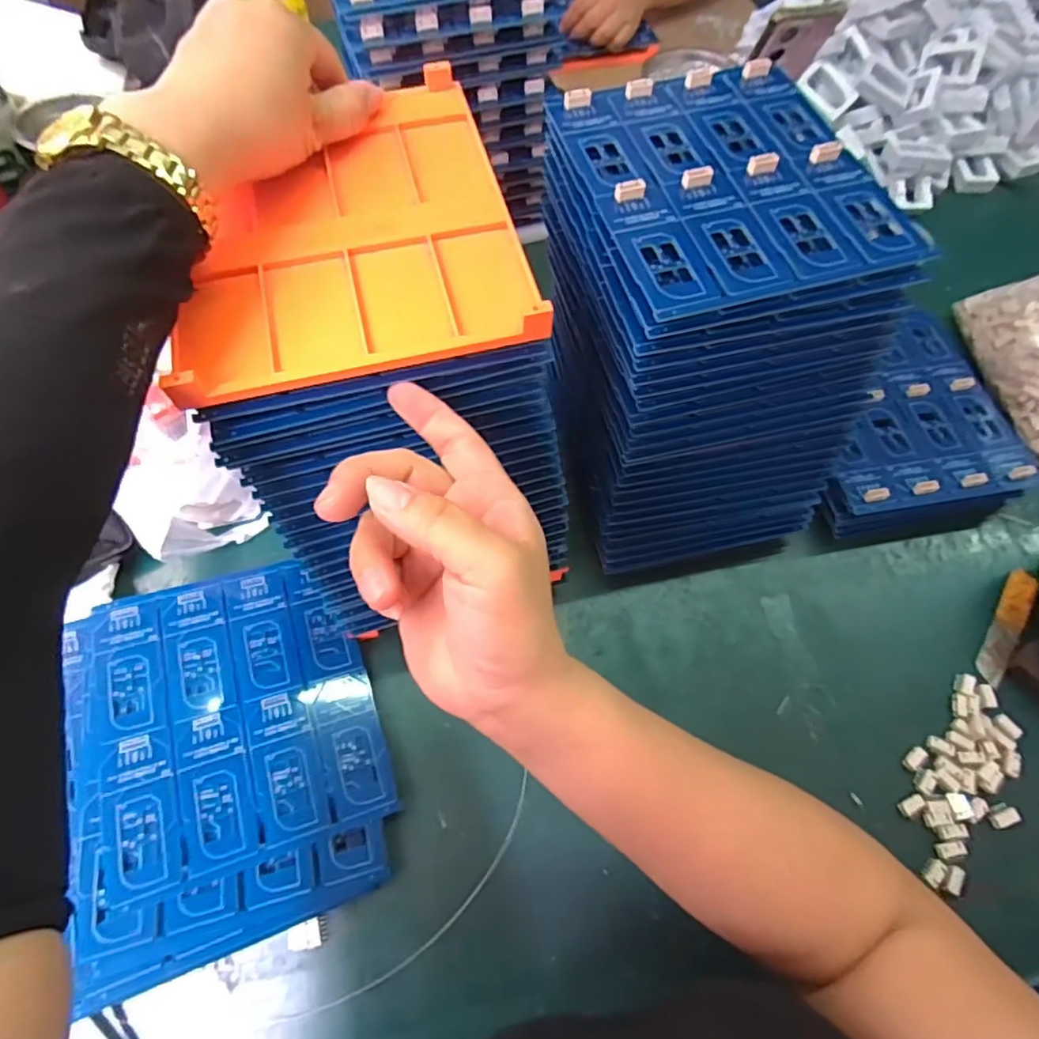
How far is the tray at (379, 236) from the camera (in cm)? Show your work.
Endpoints: (161, 384), (518, 235)
Actual size ≈ 19.2 cm
Apparent size = √((518 - 161)² + (384 - 235)²) = 387 px
Focal length ≈ 600 px
Distance = focal length × actual size / apparent size = 600 × 19.2 / 387 = 29.8 cm
